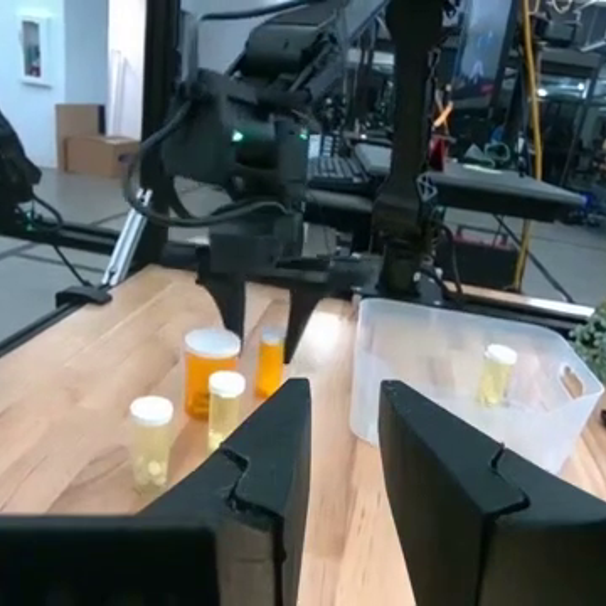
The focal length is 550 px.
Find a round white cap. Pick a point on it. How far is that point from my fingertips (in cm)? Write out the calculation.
Where the fingertips would meet: pixel (354, 398), depth ~ 10.9 cm
Round white cap: pixel (214, 344), depth ~ 43.9 cm
Ahead = object depth - fingertip depth = 43.9 - 10.9 = 33.0 cm
Right of the fingertips ~ -8.0 cm
Down from the fingertips ~ 1.2 cm
Straight-line distance = sqrt(ahead**2 + right**2 + down**2) = sqrt(33.0**2 + (-8.0)**2 + 1.2**2) = 34.0 cm
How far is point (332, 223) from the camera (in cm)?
113.4
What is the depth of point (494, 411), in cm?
42.4
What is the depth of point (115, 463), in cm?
38.6
